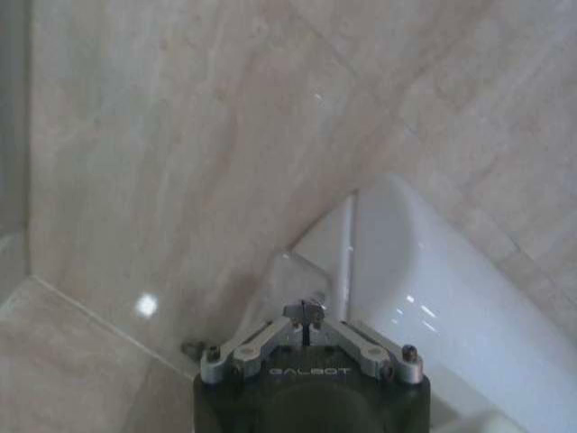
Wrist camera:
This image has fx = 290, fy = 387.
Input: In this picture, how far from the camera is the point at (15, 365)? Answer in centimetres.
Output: 54.8 centimetres.
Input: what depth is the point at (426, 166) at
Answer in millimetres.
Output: 313 millimetres.
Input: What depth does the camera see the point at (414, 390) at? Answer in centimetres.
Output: 12.1 centimetres.
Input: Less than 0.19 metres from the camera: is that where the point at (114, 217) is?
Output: Nope.
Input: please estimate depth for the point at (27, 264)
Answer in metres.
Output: 0.551 metres.
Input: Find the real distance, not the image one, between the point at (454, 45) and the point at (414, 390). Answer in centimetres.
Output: 23.8 centimetres.
